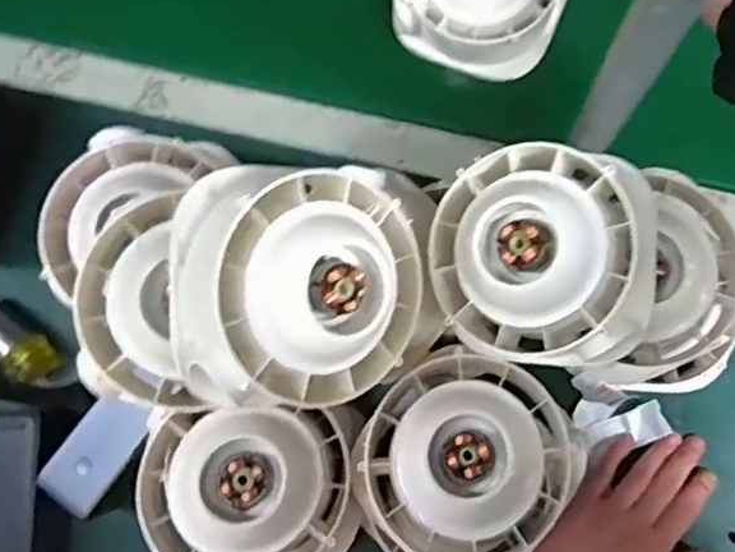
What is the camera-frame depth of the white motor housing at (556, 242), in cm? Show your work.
Edges: (428, 255), (656, 255)
Physical span across the view ≈ 14.3 cm
Span in pixels = 656 - 428 = 228 px
Focal length ≈ 710 px
Distance from the camera = focal length * physical span / span in pixels = 710 * 14.3 / 228 = 44.5 cm
